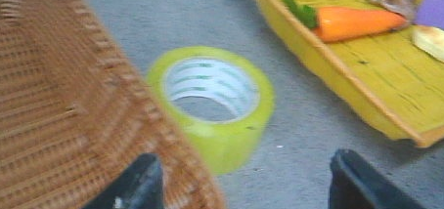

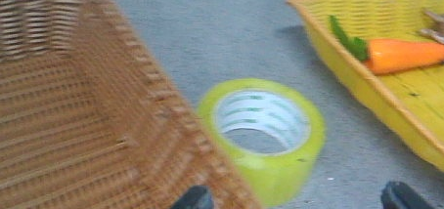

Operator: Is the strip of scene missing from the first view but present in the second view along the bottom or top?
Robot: top
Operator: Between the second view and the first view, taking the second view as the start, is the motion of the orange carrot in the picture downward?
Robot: no
